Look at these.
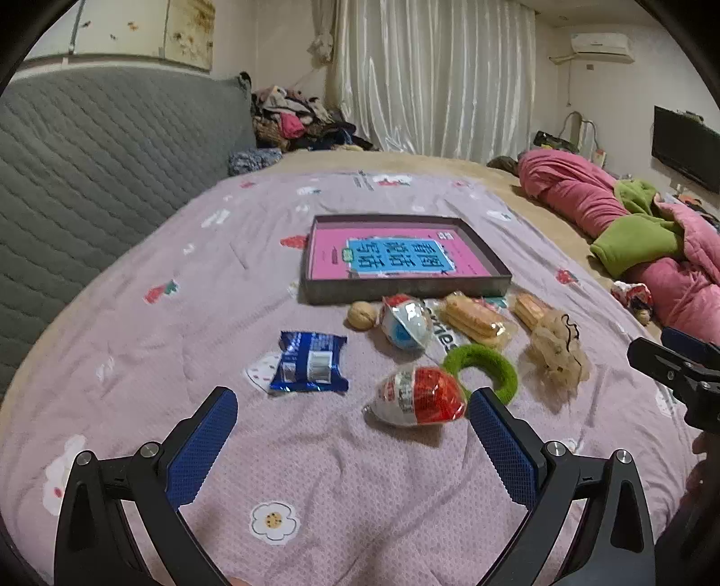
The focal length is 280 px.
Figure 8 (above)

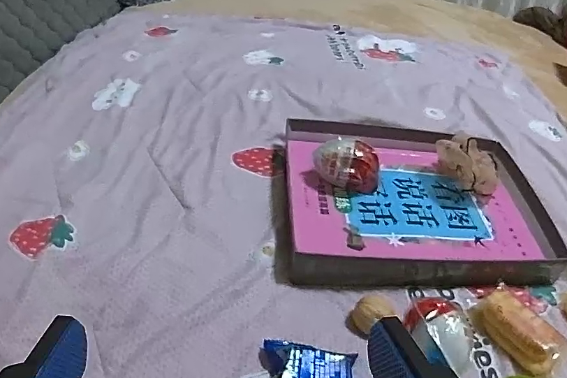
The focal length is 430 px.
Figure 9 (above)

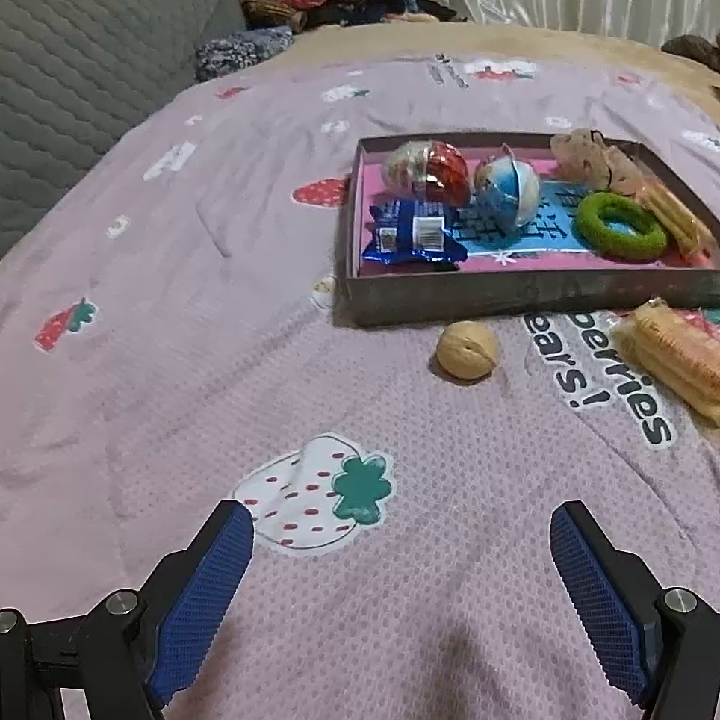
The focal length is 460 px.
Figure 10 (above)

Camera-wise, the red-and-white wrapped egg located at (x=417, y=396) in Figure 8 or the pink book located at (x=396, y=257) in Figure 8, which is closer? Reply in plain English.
Should be the red-and-white wrapped egg.
